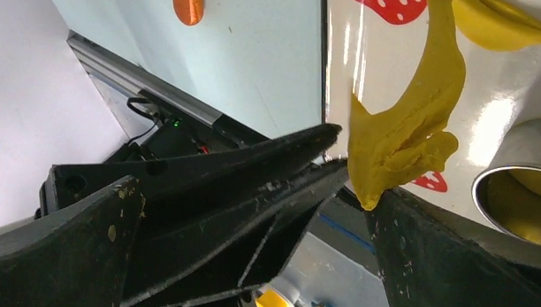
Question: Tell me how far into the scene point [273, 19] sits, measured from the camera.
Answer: It's roughly 27 centimeters from the lens.

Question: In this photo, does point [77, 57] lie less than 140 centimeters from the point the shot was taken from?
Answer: Yes

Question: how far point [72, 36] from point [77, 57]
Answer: About 4 centimeters.

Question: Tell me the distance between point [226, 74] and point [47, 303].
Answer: Looks like 30 centimeters.

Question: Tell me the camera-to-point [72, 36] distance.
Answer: It's 63 centimeters away.

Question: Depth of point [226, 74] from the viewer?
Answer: I'd estimate 36 centimeters.

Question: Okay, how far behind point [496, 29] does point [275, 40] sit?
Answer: 12 centimeters behind.

